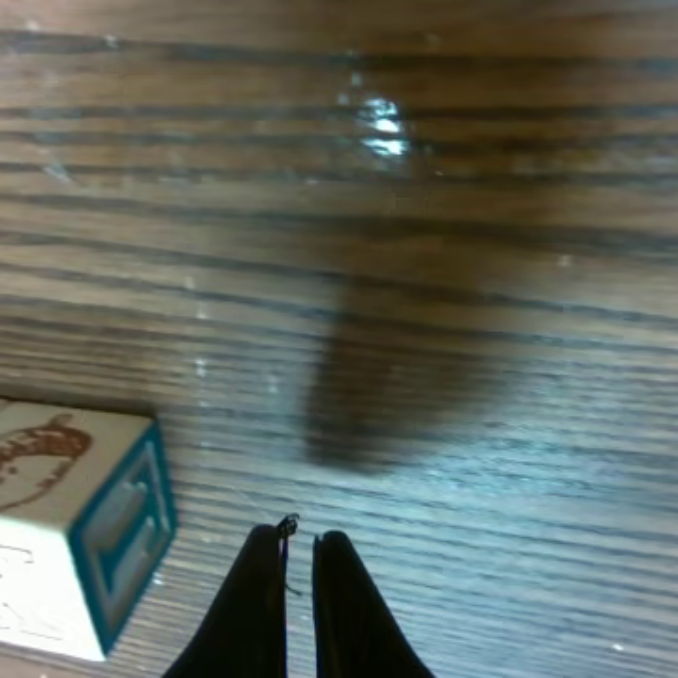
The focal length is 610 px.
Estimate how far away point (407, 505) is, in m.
0.107
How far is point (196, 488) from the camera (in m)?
0.117
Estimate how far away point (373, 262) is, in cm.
8.8
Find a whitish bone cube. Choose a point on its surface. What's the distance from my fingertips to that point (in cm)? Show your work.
Where the fingertips would meet: pixel (315, 561), depth ≈ 9.5 cm
Whitish bone cube: pixel (40, 511), depth ≈ 9.0 cm
Ahead = object depth - fingertip depth = 9.0 - 9.5 = -0.5 cm
Right of the fingertips ≈ -4.1 cm
Down from the fingertips ≈ -0.9 cm
Distance = √(ahead² + right² + down²) = √((-0.5)² + (-4.1)² + (-0.9)²) = 4.2 cm
